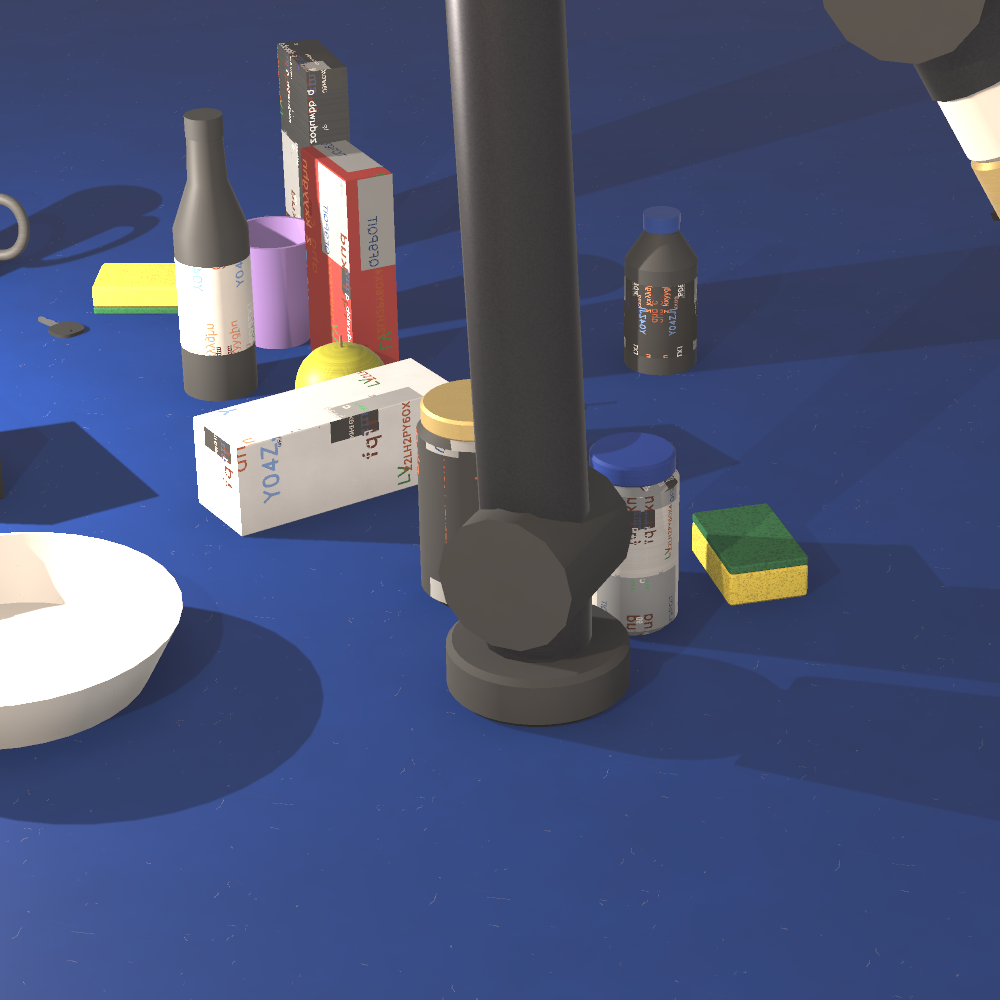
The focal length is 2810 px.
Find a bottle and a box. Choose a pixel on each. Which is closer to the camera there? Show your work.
Bottle: pixel (660, 297), depth ≈ 225.6 cm
Box: pixel (312, 447), depth ≈ 204.5 cm
Compare the depths: 204.5 < 225.6
Closer to the camera: box
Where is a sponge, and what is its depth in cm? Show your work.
Position in the image: (749, 554)
Edge pixels: (700, 560), (800, 547)
Size in the image = sqrt((800 - 700)^2 + (560 - 547)^2) = 101 px
Real size ≈ 7.3 cm
Distance from the camera = focal length * real size / size in the image = 2810 * 7.3 / 101 = 203.1 cm
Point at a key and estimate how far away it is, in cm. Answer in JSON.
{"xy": [63, 328], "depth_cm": 238.7}
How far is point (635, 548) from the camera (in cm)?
186.4
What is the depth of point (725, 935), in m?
1.588
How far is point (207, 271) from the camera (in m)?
2.205
